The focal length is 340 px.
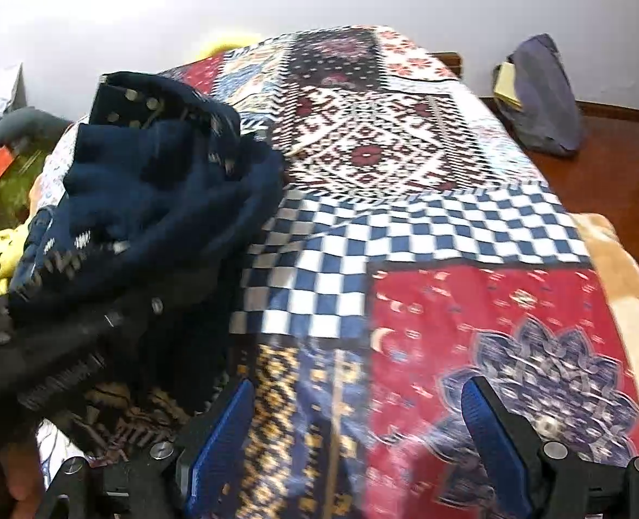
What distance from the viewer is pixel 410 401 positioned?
0.511 ft

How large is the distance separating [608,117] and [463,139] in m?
1.561

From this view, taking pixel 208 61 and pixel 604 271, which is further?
pixel 208 61

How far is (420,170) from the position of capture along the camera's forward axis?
0.328m

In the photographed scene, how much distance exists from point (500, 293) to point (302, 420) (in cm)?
13.6

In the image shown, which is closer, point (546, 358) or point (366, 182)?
point (546, 358)

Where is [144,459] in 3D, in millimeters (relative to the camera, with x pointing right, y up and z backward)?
(-46, -48, -65)

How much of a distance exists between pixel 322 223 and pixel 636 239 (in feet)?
3.518

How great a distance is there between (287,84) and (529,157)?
0.992 metres

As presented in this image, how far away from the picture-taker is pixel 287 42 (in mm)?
527

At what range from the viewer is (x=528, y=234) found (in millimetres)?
210

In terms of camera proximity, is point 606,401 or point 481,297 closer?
point 606,401

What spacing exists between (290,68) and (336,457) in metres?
0.480

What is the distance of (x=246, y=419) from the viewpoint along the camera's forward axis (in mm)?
98

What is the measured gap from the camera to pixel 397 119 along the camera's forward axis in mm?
388

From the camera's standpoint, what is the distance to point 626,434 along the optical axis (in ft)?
0.318

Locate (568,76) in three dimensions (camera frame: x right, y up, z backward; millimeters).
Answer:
(1075, 885, -1040)

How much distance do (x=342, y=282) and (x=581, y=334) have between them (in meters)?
0.151

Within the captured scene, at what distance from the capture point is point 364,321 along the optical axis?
0.625 feet

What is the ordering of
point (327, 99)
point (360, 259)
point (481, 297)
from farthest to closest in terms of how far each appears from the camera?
point (327, 99), point (360, 259), point (481, 297)

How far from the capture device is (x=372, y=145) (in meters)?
0.369

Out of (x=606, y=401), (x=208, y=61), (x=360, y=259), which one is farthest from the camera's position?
(x=208, y=61)

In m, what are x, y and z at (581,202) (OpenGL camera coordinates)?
(0.836, 0.214, -0.837)
